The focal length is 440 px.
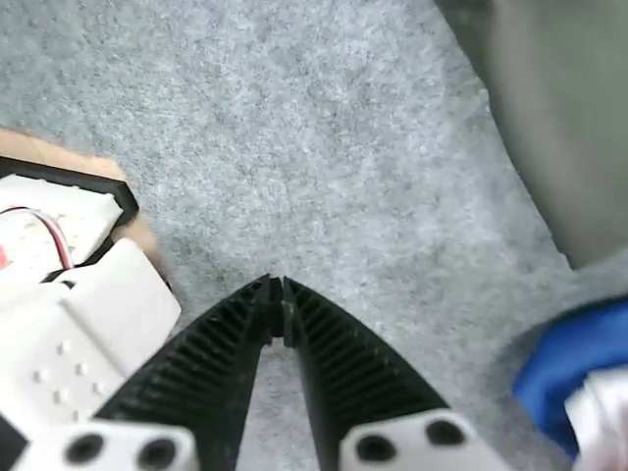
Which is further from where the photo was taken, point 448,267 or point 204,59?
point 448,267

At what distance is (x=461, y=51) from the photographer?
14.8 centimetres

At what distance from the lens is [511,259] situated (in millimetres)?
184

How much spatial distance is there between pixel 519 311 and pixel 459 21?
0.124m

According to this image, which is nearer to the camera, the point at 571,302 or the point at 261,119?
the point at 261,119

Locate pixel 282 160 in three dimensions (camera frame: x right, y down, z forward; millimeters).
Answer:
(-11, -27, 176)

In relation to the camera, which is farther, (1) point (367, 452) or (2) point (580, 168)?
(2) point (580, 168)

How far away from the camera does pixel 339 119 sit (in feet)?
0.541

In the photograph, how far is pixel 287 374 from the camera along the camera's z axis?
236 mm

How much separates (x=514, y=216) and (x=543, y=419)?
3.33 inches

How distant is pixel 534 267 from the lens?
185 millimetres

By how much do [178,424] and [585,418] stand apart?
0.502ft

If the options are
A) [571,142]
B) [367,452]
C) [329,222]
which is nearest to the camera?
[367,452]

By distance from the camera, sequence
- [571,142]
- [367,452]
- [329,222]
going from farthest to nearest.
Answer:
[329,222]
[571,142]
[367,452]

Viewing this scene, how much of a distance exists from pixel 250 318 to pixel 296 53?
9.5 centimetres

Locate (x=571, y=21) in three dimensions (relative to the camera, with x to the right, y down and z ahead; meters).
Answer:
(0.082, -0.065, 0.139)

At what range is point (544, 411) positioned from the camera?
0.594 ft

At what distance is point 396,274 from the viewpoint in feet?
0.640

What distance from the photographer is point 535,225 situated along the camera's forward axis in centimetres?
17.5

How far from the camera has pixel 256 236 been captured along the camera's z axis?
195 mm

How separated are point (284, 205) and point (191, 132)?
47 mm

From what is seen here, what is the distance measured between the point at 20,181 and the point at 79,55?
0.063 metres

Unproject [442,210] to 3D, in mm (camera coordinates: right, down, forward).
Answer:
(53, -7, 177)
